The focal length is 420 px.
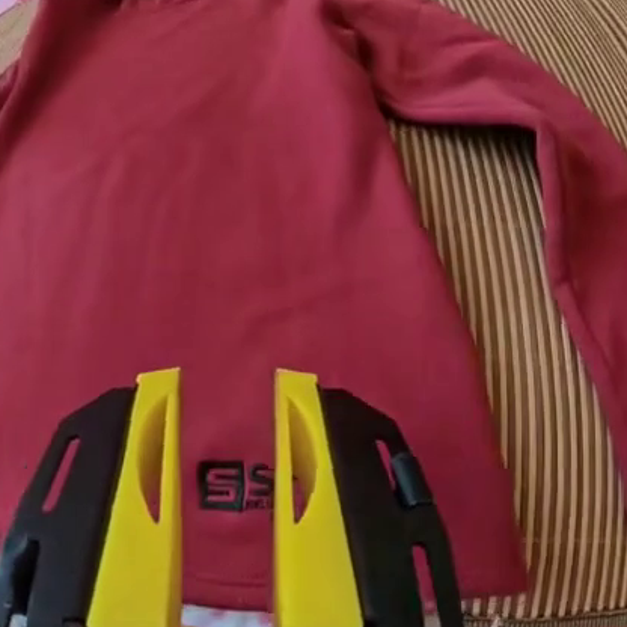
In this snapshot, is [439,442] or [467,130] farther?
[467,130]

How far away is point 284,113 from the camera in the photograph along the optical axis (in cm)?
42.6

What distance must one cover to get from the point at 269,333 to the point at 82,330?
0.173m

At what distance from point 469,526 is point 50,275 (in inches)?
17.06

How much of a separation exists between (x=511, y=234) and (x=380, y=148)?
0.474 ft

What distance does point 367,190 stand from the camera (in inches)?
15.10

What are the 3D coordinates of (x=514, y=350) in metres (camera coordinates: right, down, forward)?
(0.168, 0.025, 0.336)

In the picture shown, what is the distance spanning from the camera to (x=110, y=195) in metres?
0.399

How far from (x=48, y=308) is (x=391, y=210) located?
333 mm

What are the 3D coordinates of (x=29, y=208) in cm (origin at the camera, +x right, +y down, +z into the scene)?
(-31.8, -13.5, 41.0)

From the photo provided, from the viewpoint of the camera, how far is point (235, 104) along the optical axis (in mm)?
438

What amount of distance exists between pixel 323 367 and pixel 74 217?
0.302 meters

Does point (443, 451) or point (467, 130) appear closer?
point (443, 451)

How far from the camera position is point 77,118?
0.452 metres

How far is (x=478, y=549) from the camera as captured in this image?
258 mm

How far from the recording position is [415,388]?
0.308 m

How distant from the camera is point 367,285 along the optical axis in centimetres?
34.9

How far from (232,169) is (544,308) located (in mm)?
313

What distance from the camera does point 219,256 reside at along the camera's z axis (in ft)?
1.200

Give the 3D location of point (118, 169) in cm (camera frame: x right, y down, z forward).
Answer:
(-20.1, -16.3, 41.3)

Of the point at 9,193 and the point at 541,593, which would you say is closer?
the point at 541,593
